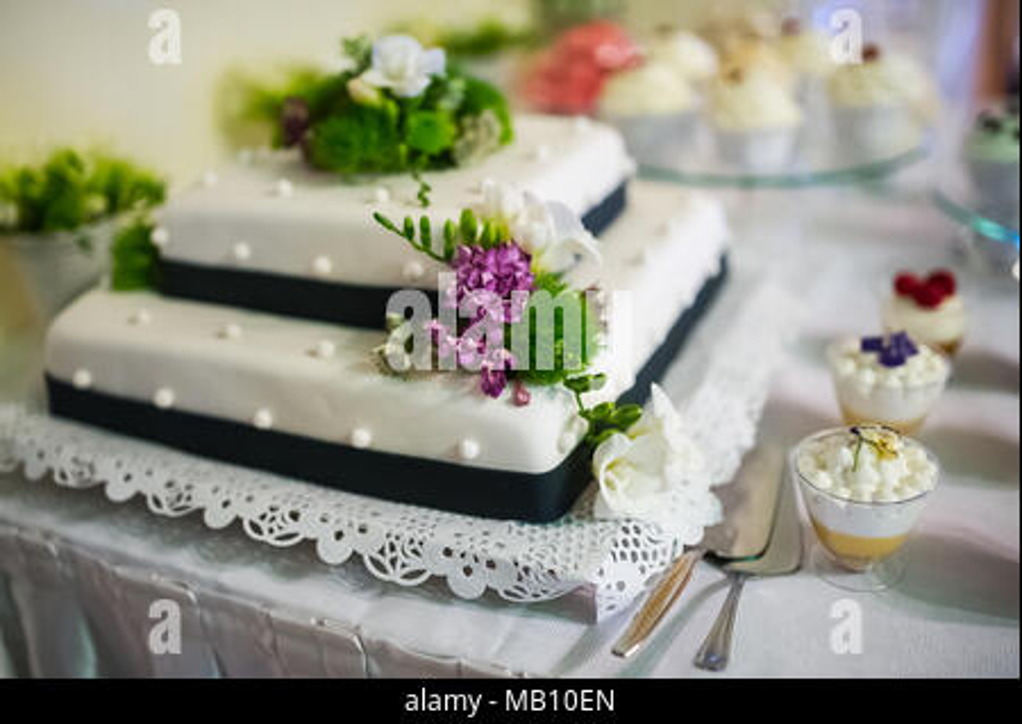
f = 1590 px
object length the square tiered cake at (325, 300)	37 cm
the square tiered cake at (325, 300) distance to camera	87 cm
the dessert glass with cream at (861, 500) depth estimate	77 cm
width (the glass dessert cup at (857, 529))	8 cm
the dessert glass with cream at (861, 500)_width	6 cm
